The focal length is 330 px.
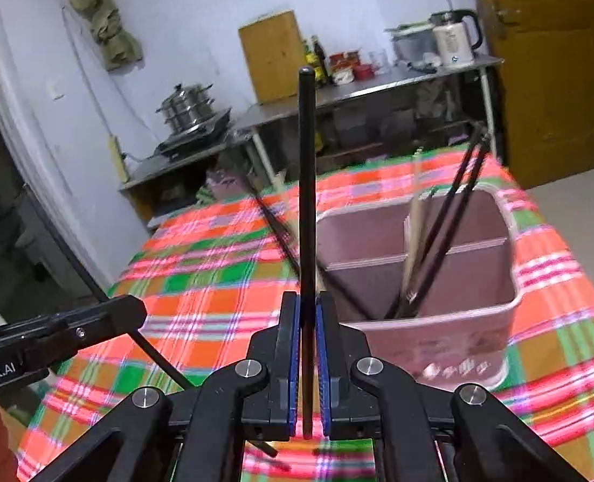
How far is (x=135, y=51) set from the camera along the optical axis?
145.5 cm

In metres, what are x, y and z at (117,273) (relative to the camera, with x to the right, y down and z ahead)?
(-0.865, 0.167, 1.432)

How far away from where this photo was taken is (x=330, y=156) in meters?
1.641

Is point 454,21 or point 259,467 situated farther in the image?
point 454,21

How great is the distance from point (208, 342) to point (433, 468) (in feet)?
1.250

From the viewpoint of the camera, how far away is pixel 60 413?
1.129 ft

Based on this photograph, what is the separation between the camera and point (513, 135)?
126.3cm

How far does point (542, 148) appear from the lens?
1.277m

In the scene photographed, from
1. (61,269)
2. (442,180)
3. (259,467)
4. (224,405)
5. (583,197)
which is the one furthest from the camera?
(61,269)

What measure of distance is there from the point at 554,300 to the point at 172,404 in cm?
33.1

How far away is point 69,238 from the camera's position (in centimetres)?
126.3

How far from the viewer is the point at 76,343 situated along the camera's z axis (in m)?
0.117

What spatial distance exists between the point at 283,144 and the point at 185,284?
123.2cm

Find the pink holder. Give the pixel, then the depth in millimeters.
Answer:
(457,332), 188 millimeters

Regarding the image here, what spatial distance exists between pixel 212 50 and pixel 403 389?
1827mm

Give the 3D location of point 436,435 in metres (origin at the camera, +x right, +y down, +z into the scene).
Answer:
(0.032, 0.046, 0.063)

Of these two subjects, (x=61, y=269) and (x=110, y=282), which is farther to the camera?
(x=61, y=269)

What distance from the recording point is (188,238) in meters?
0.662
